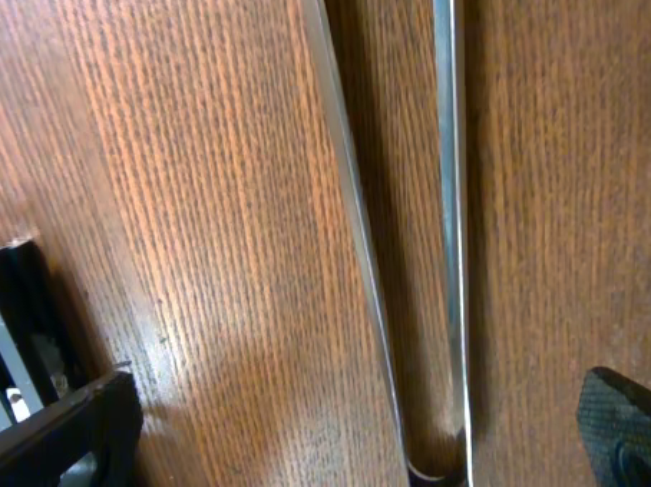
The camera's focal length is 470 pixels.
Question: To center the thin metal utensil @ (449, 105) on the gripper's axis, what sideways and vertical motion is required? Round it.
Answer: 0.02 metres right; 0.05 metres up.

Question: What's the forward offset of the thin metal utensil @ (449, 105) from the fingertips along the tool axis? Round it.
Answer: Approximately 0.06 metres.

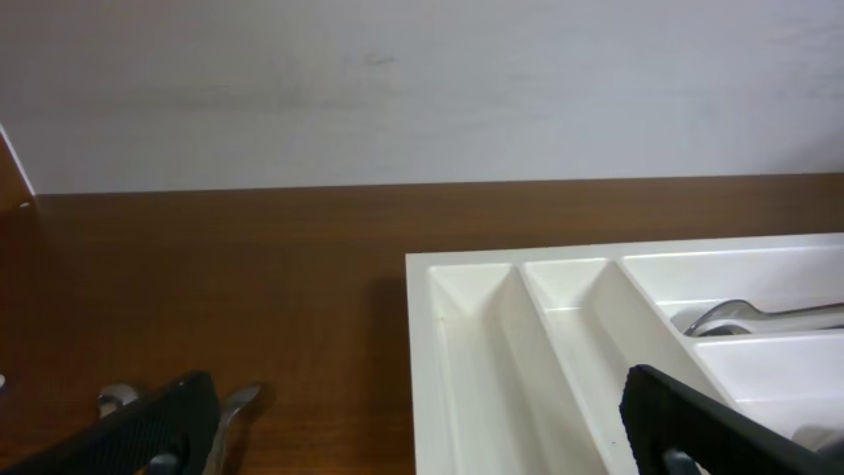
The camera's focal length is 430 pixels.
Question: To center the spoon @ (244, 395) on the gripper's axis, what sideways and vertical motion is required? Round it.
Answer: 0.13 metres left; 0.16 metres down.

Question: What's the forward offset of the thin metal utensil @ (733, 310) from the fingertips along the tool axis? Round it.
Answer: Approximately 0.23 metres.

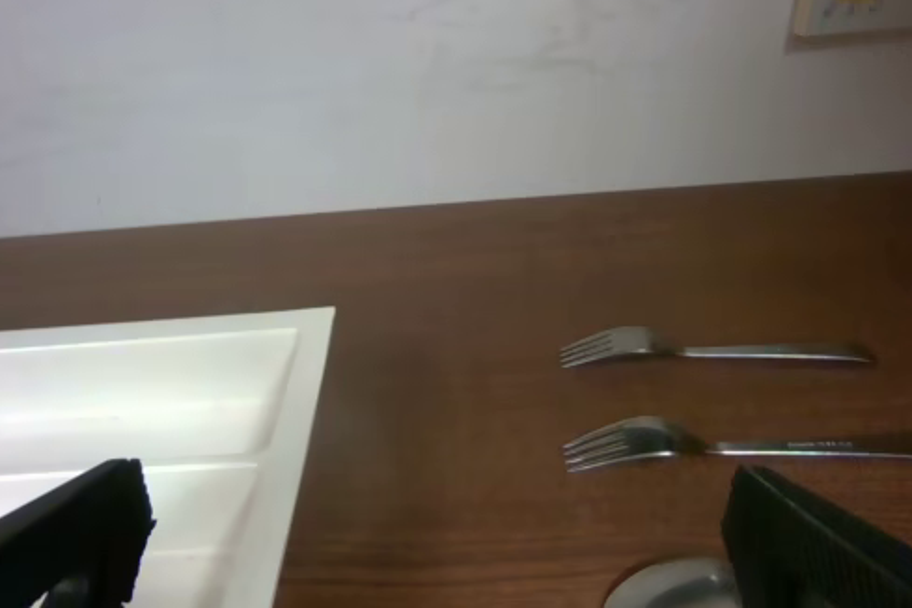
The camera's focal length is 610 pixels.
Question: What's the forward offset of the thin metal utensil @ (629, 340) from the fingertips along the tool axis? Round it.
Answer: Approximately 0.27 metres.

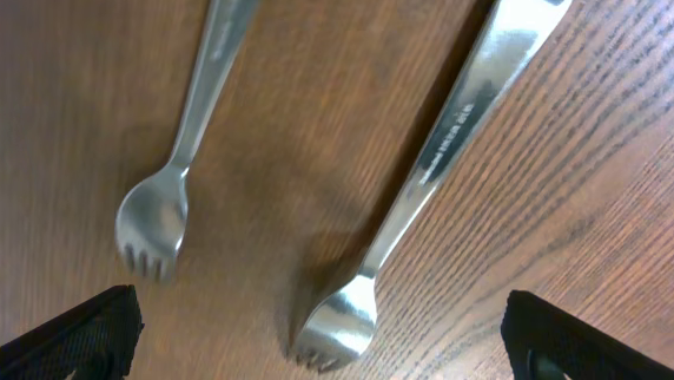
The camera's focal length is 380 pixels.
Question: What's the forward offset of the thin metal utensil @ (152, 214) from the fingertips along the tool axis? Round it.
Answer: Approximately 0.06 metres.

